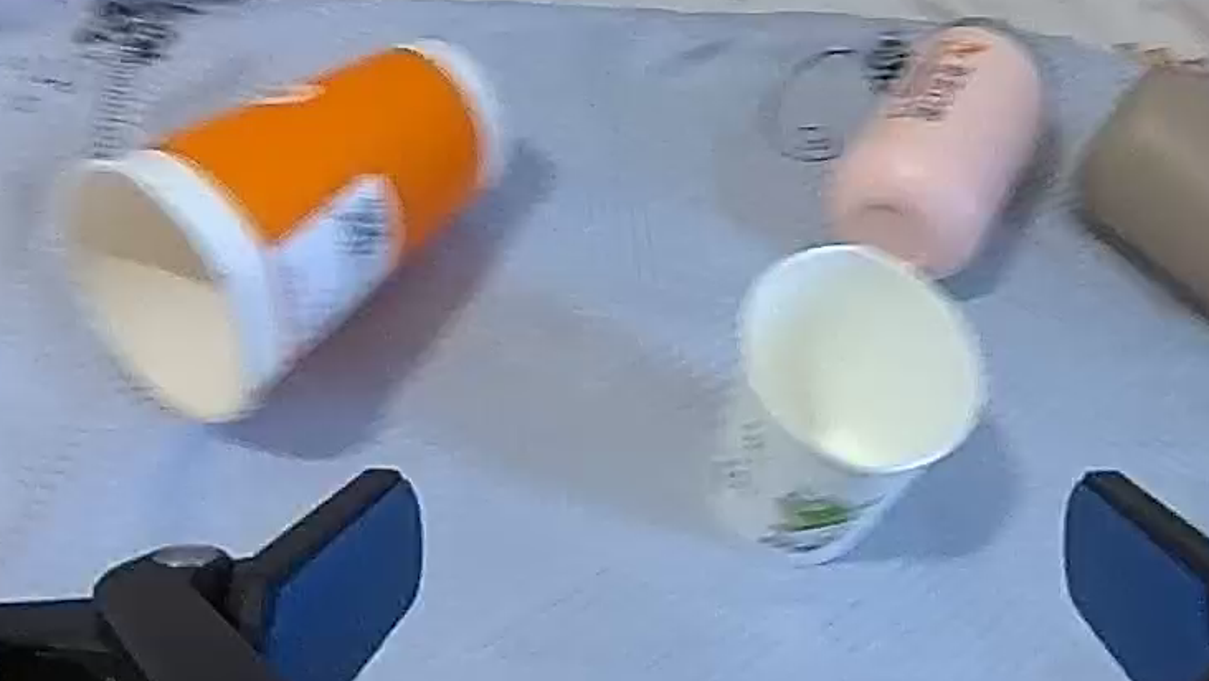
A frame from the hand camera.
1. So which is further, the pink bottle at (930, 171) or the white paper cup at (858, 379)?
The pink bottle
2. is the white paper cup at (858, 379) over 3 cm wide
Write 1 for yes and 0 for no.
1
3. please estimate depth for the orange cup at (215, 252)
30.0 cm
